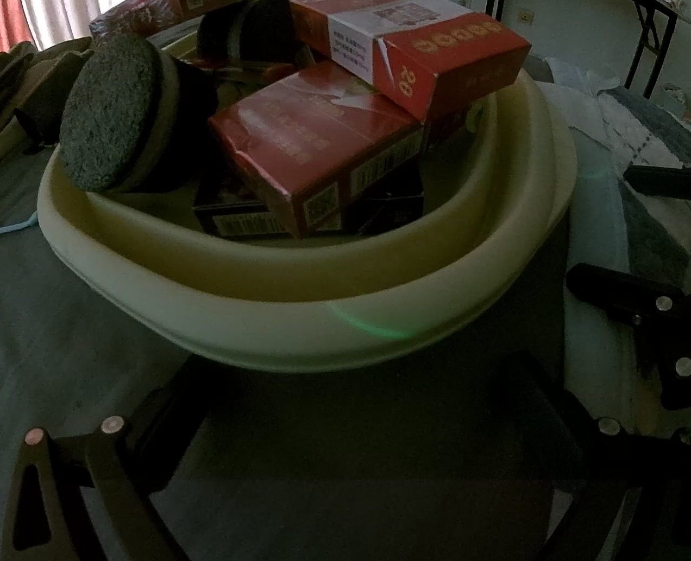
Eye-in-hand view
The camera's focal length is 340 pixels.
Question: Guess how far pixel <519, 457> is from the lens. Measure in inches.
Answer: 5 inches

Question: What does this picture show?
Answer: It shows a cream plastic container filled with small red boxes and round dark objects, seen in dim light with black gripper parts in front of it.

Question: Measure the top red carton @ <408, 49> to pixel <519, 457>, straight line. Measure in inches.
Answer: 7 inches

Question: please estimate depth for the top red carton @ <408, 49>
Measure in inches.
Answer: 4 inches

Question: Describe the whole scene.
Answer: A cream-coloured plastic container with a rounded rim holds several small boxes, mostly red, and round dark objects with rough pads. It sits on a dark grey surface in a dimly lit room, with black gripper parts at the bottom and right of the view. Rumpled fabric and part of a red curtain can be seen in the background.

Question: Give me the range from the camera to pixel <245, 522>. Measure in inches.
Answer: 4 inches

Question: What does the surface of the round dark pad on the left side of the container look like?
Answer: Rough, grainy and speckled

